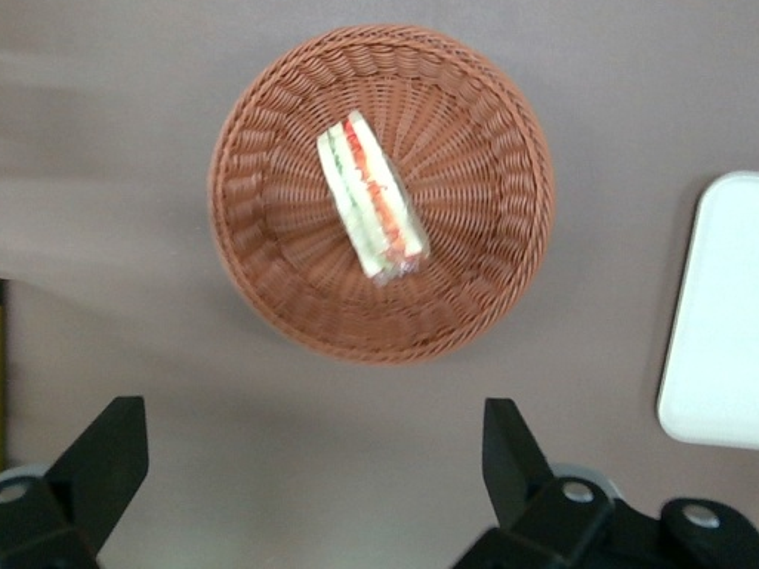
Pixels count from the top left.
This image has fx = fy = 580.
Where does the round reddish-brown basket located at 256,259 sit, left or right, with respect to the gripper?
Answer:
The round reddish-brown basket located at 256,259 is positioned to the gripper's left.
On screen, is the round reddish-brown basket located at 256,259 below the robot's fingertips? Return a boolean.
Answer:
False.
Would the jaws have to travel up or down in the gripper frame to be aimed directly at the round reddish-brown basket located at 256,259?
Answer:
In the gripper's own frame, the vertical direction toward the round reddish-brown basket located at 256,259 is down.
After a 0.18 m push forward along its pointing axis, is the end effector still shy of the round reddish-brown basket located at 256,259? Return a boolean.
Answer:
True
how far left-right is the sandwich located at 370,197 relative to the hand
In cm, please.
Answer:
Lining my fingers up with the sandwich located at 370,197 takes a sideways move of 2.0 cm right.
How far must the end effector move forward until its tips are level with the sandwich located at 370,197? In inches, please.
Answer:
Along the gripper's pointing direction, the sandwich located at 370,197 lies ahead of the fingertips by 11.3 in.
